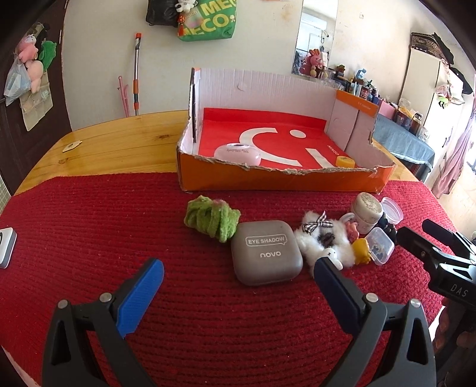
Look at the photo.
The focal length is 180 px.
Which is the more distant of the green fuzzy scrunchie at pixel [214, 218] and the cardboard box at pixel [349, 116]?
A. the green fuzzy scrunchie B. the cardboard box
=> B
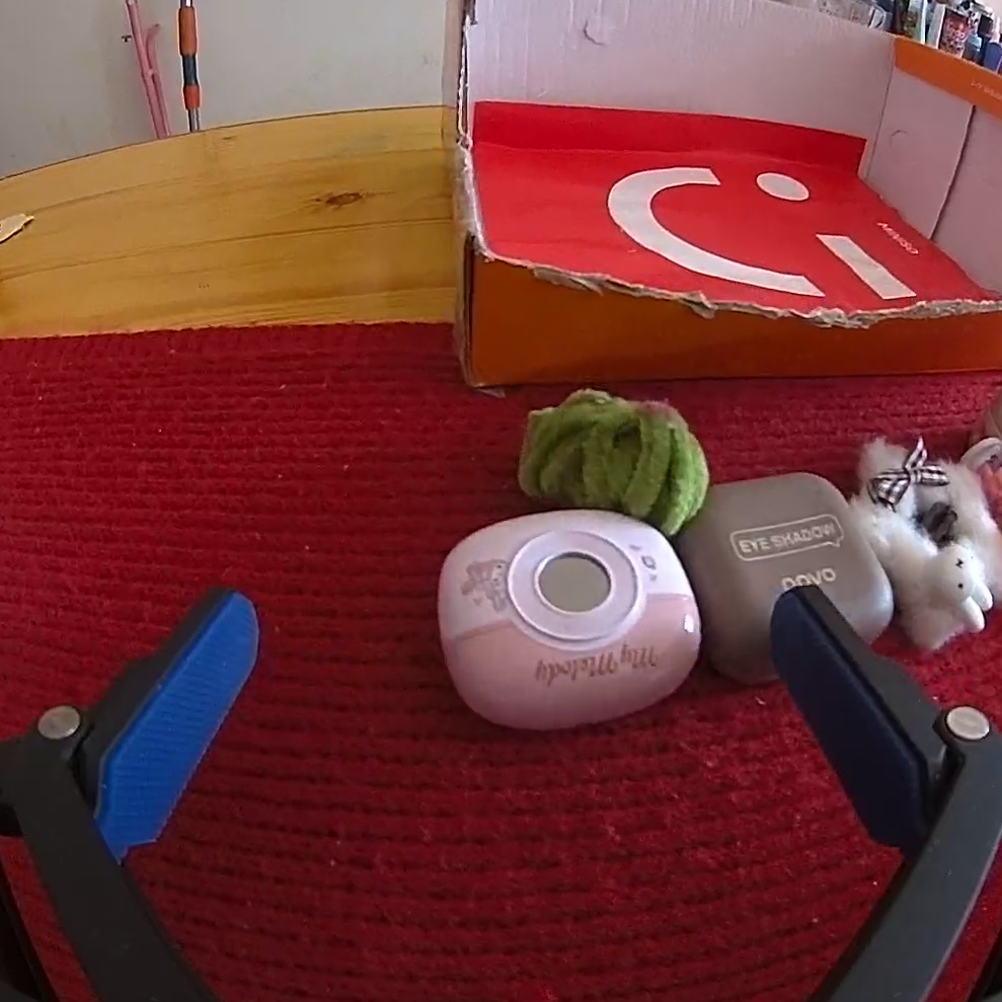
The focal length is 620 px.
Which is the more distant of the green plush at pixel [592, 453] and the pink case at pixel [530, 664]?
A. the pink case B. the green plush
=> B
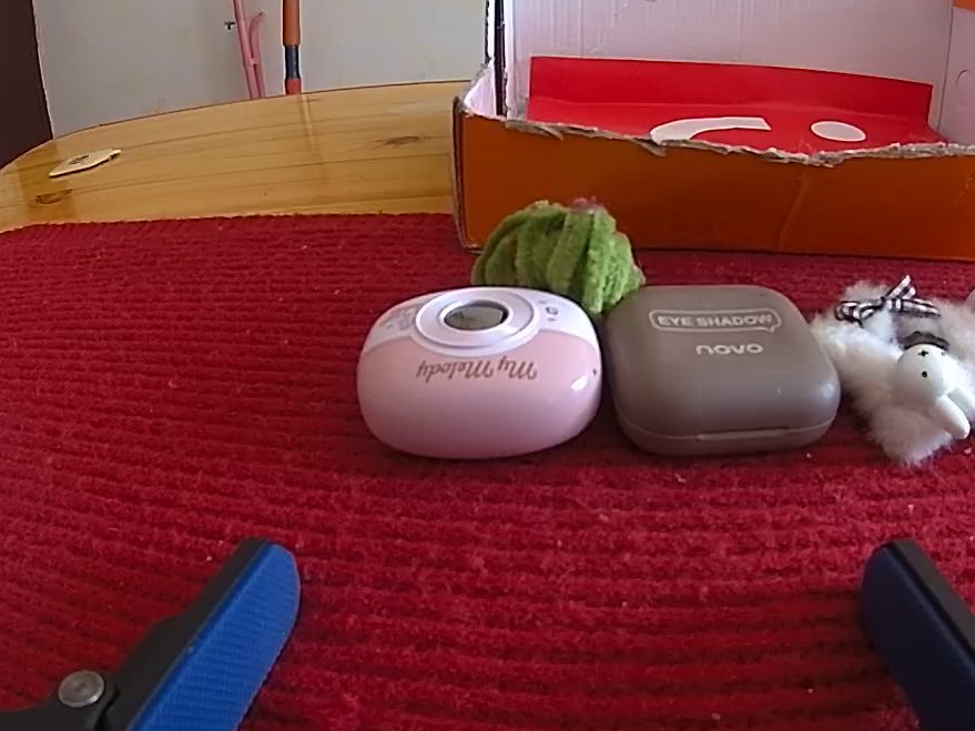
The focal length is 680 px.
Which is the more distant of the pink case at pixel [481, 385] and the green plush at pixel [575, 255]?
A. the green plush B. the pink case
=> A
